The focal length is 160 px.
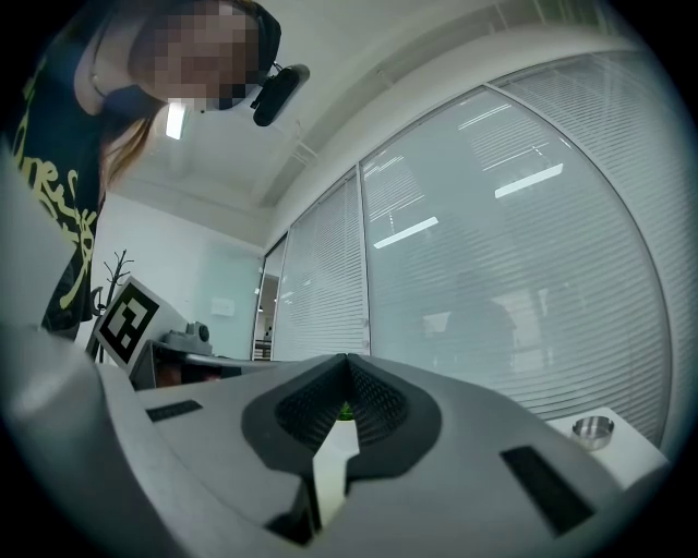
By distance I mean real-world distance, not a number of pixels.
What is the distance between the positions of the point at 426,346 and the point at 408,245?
0.391 metres

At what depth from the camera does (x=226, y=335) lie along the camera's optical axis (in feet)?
5.552

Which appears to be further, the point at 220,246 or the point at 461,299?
the point at 220,246

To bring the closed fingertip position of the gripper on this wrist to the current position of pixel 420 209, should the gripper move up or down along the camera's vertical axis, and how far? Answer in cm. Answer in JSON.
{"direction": "up", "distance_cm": 33.5}

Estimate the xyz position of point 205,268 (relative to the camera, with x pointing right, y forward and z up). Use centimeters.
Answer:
(-187.0, 173.3, 9.1)

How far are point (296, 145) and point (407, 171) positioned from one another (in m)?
1.629

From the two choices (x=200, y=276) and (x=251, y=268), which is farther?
(x=251, y=268)

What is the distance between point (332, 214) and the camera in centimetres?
116.5

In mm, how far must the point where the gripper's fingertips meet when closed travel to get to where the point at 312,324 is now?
941

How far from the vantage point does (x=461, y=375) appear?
395 mm

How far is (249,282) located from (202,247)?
2.672 ft

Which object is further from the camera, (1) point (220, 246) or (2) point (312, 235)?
(1) point (220, 246)

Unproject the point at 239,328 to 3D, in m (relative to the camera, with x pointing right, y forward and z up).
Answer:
(-1.406, 1.816, -0.676)

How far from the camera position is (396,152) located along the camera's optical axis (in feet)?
2.724

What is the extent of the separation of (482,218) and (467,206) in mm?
77

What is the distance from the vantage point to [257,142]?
1.606 metres

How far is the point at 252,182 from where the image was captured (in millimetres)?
2166

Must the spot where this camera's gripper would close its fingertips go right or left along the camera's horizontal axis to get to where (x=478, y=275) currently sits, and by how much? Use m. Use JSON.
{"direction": "right", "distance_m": 0.408}

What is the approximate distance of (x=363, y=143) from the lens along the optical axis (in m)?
1.089

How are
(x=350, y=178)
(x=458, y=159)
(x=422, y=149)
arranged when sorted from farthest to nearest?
1. (x=350, y=178)
2. (x=422, y=149)
3. (x=458, y=159)

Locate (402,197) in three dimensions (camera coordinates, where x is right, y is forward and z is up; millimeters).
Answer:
(255, 726, 375)

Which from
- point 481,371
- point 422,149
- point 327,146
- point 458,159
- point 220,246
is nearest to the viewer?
point 481,371

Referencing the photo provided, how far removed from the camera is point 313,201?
1.422m

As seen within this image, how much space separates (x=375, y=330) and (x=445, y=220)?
0.518 meters

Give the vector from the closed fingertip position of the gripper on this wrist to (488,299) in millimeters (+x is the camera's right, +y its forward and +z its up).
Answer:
(418, 296, -17)

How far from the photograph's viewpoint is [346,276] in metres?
0.876

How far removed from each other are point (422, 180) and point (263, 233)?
2448 mm
